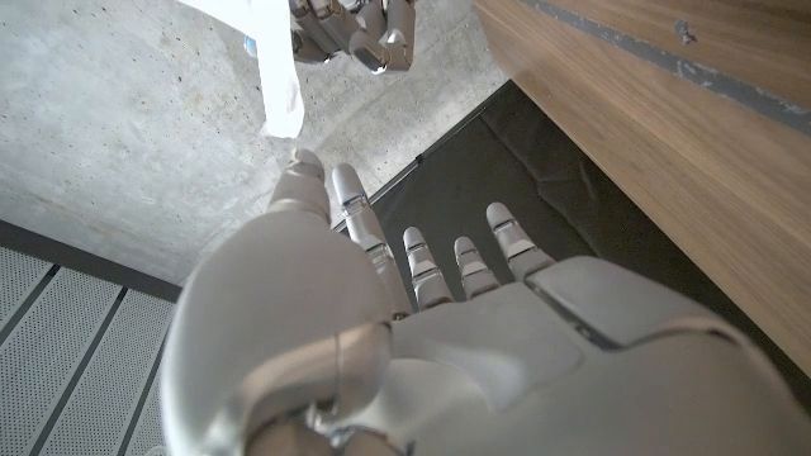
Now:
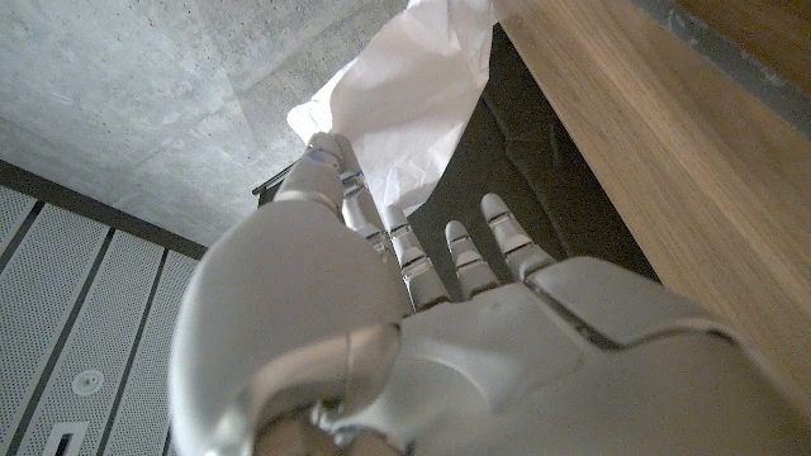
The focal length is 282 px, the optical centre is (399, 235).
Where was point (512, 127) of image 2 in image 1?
[540, 169]
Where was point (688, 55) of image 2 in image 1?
[705, 94]
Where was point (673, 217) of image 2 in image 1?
[731, 238]
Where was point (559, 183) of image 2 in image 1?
[599, 215]
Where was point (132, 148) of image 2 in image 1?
[198, 233]
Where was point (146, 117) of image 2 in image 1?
[211, 205]
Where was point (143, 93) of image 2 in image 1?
[210, 186]
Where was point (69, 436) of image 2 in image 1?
out of view
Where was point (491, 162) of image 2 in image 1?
[524, 204]
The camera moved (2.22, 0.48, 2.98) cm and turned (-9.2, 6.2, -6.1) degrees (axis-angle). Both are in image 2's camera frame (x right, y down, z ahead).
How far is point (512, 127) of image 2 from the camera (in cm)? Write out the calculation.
Same point in image 1: (540, 169)
Lens distortion: small, but non-square pixels can throw off triangulation
Depth ≈ 57.9 cm
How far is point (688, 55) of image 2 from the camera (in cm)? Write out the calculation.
Same point in image 1: (705, 94)
Lens distortion: small, but non-square pixels can throw off triangulation
Depth ≈ 20.9 cm
